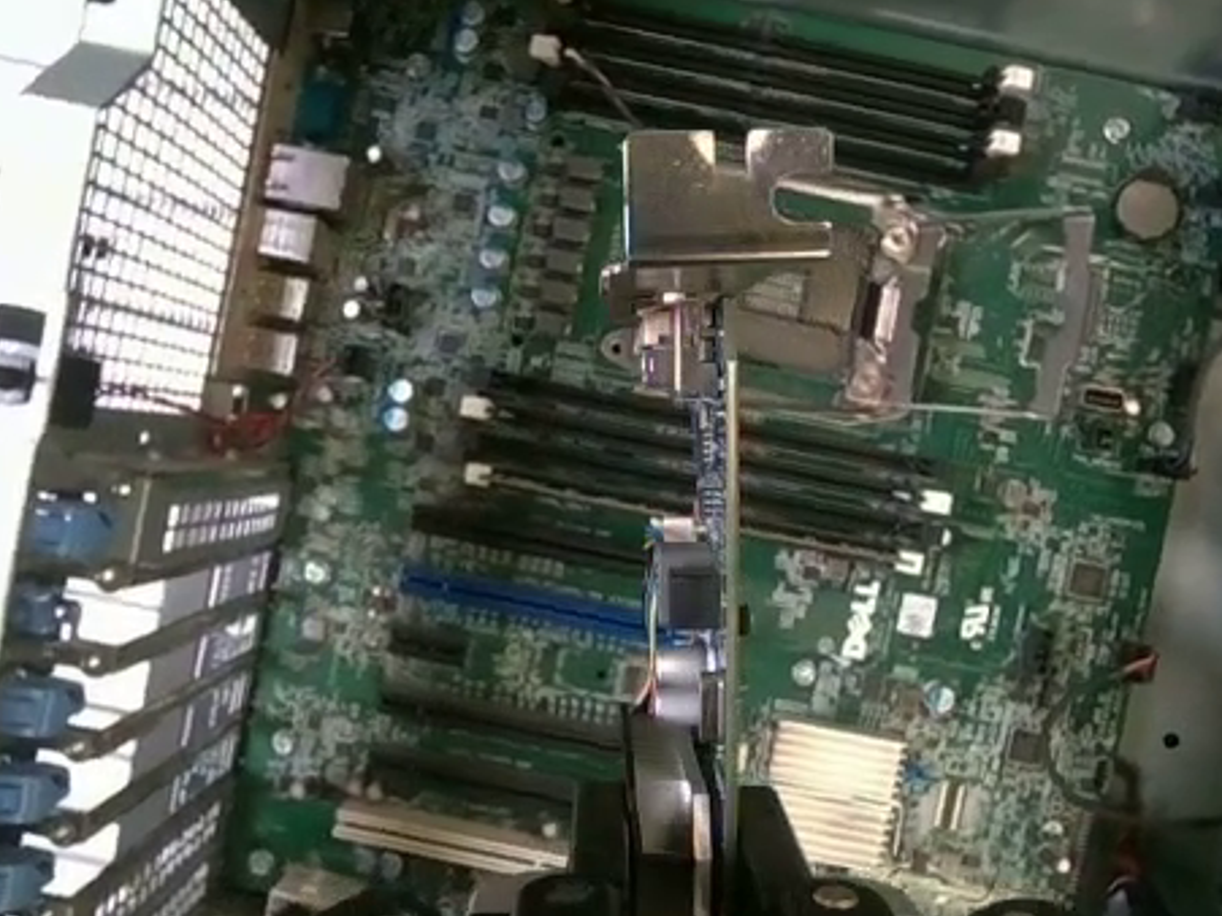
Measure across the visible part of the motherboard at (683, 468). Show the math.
True size ≈ 28.6 cm
Opposite edges: (296, 414), (1160, 536)
Size in pixels = √((1160 - 296)² + (536 - 414)²) = 873 px
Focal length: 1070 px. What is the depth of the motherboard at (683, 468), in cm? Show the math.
Depth = focal length × true size / size in pixels = 1070 × 28.6 / 873 = 35.1 cm
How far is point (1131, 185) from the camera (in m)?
0.34
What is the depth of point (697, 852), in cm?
12.9
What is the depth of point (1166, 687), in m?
0.36
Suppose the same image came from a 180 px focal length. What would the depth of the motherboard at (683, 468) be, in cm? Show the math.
Depth = focal length × true size / size in pixels = 180 × 28.6 / 873 = 5.9 cm
